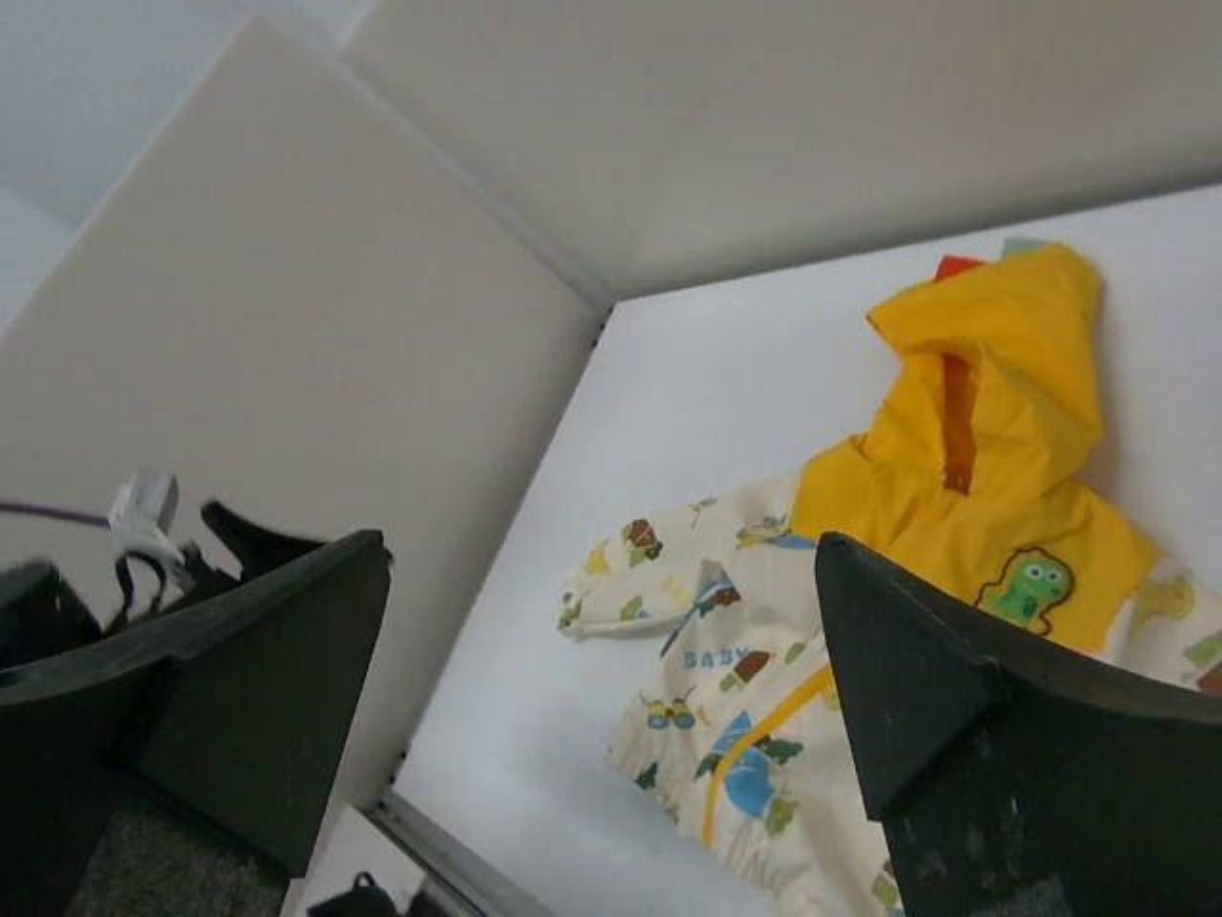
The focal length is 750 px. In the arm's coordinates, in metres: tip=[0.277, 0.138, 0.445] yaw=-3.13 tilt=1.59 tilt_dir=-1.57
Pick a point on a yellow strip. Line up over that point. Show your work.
Yellow strip: pixel (791, 707)
Going straight down, the gripper lands at: (1131, 902)
Error right in the image ≈ -0.163 m
Error up in the image ≈ 0.136 m
Image right, in the arm's axes = (cos(yaw), sin(yaw)) = (cos(-3.13), sin(-3.13)) = (-1.000, -0.012)
Image up, in the arm's axes = (-sin(yaw), cos(yaw)) = (0.012, -1.000)
Move = error right · image right + error up · image up = -0.163 · (-1.000, -0.012) + 0.136 · (0.012, -1.000) = (0.165, -0.134) m
New position = tip + move = (0.277, 0.138) + (0.165, -0.134) = (0.442, 0.004) m
Length of the move = √(0.165² + (-0.134)²) = 0.213 m
Lined up already (within 0.02 m)? 0.213 ≥ 0.02, so no
